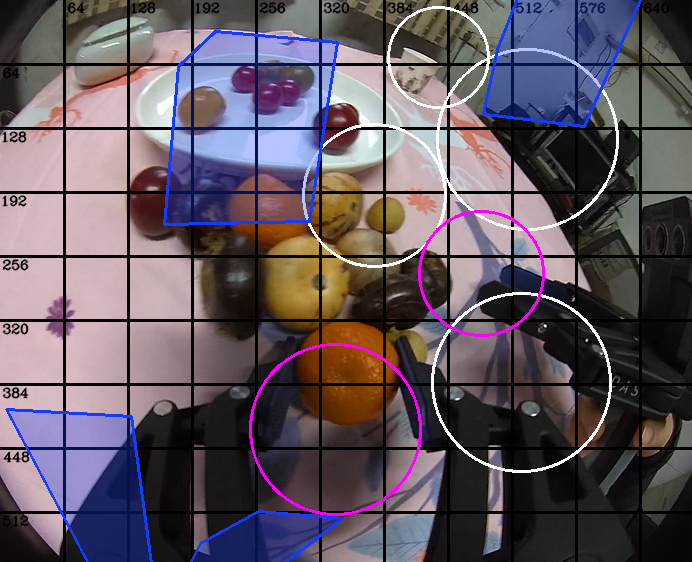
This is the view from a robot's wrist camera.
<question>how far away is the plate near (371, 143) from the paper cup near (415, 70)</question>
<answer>10.2 in</answer>
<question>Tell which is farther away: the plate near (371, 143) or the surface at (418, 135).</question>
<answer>the surface at (418, 135)</answer>
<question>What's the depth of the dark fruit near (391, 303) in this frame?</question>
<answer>5.0 in</answer>
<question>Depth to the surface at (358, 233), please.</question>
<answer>5.9 in</answer>
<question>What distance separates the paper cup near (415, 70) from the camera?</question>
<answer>13.3 in</answer>
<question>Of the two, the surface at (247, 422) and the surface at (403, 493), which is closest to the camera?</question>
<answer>the surface at (247, 422)</answer>
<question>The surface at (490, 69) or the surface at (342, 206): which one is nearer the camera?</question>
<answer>the surface at (342, 206)</answer>
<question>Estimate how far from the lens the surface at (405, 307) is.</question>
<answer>5.2 in</answer>
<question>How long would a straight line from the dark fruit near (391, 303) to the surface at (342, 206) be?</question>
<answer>2.4 in</answer>
